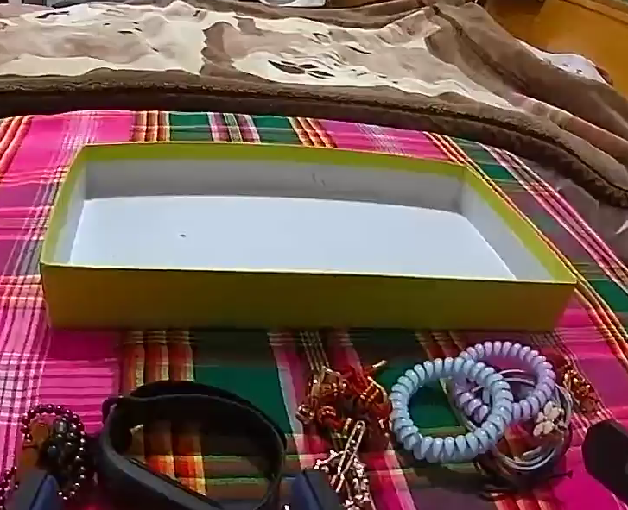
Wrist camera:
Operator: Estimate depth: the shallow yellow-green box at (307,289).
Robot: Roughly 23.1cm from the viewpoint.
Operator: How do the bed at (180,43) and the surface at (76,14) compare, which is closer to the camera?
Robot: The closer one is the bed at (180,43).
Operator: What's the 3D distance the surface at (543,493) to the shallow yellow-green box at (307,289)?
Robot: Looks like 13.5cm.
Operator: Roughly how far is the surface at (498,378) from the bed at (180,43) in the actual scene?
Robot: Estimated: 104.3cm.
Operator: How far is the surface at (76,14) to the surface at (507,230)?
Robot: roughly 151.9cm
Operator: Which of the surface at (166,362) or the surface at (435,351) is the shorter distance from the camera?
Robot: The surface at (166,362).
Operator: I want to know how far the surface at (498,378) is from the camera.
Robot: 21.2cm from the camera.
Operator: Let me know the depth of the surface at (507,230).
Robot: It's about 34.1cm away.
